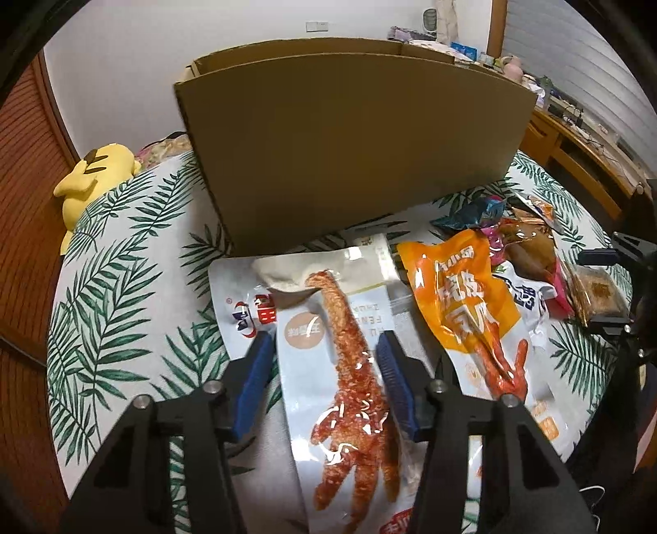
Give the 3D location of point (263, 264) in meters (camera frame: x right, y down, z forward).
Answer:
(-0.033, -0.004, 0.127)

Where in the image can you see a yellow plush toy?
[95,176]

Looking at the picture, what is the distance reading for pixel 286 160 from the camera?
11.5 cm

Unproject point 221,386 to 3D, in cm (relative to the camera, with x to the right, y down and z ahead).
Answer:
(-3.5, 3.8, 7.3)

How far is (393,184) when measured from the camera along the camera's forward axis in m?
0.165

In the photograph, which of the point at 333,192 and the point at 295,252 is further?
the point at 295,252

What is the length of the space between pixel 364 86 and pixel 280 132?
0.150 ft

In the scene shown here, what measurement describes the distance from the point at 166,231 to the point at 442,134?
23.2 cm

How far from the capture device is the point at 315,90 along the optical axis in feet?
0.291

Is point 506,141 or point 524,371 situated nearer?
point 524,371

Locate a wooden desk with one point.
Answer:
[575,155]

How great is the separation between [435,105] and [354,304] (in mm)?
127

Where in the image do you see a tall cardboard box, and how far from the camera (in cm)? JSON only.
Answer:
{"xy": [349, 155], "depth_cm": 12.9}

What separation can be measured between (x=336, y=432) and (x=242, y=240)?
0.116m

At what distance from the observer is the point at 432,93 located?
10.9cm

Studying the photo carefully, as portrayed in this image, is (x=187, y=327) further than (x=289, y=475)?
Yes

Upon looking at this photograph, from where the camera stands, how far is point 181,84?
0.205ft

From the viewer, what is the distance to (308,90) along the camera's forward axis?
88mm

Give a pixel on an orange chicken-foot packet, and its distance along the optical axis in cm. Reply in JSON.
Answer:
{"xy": [460, 295], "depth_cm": 12.9}

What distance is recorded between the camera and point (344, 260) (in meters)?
0.133

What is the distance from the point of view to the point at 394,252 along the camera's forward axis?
170mm
